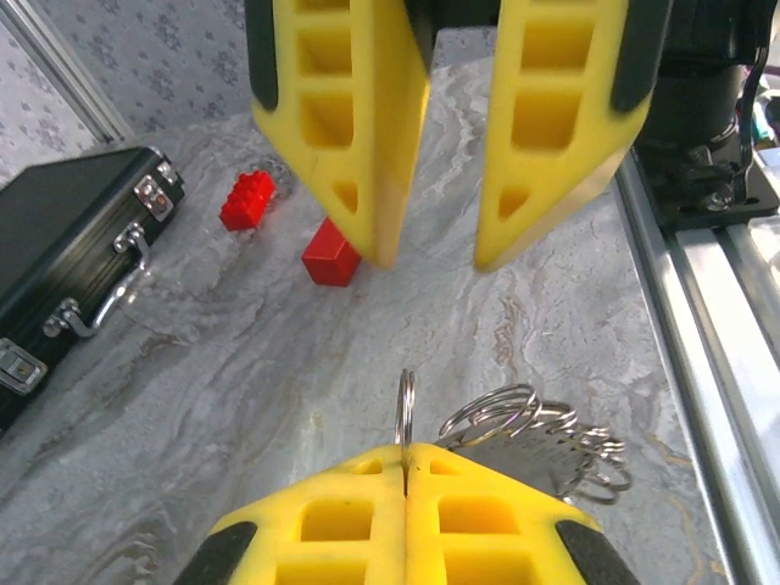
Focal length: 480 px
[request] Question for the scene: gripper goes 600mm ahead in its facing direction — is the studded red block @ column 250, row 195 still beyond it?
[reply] No.
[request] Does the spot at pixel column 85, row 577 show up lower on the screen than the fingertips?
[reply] Yes.
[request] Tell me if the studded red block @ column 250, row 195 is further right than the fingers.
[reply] No.
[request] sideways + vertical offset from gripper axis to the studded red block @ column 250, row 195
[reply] Left by 144mm, then down by 40mm.
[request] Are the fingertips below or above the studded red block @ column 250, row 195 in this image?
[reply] Below.
